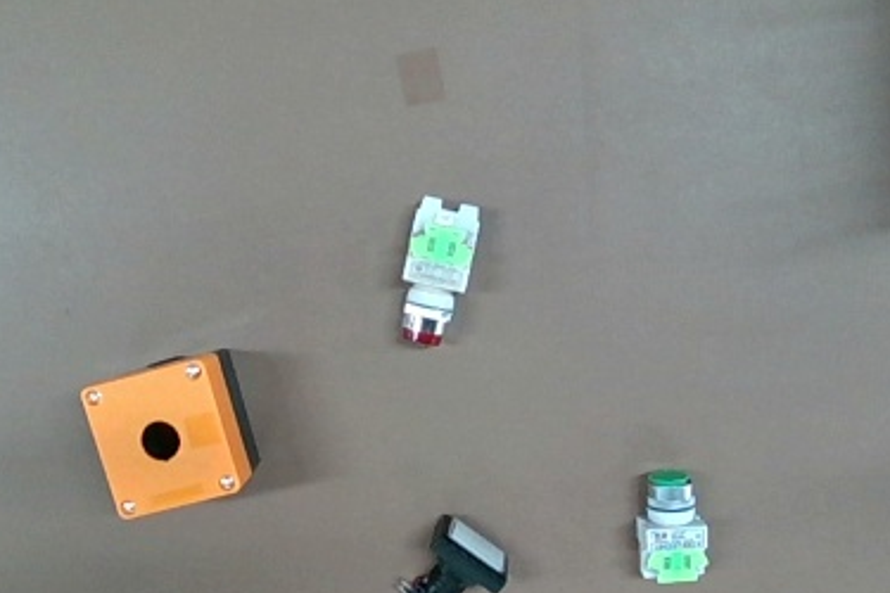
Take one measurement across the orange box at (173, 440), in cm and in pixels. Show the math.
True size: about 7.7 cm
Endpoints: (153, 367), (190, 502)
Size in pixels = sqrt((190 - 153)^2 + (502 - 367)^2) = 140 px
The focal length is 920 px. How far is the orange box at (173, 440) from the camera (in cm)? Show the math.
Distance from the camera = focal length * true size / size in pixels = 920 * 7.7 / 140 = 50.6 cm
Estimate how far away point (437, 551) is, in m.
0.548
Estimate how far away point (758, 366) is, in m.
0.554
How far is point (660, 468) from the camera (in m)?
0.567
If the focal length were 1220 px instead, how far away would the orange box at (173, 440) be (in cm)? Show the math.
Distance from the camera = focal length * true size / size in pixels = 1220 * 7.7 / 140 = 67.1 cm
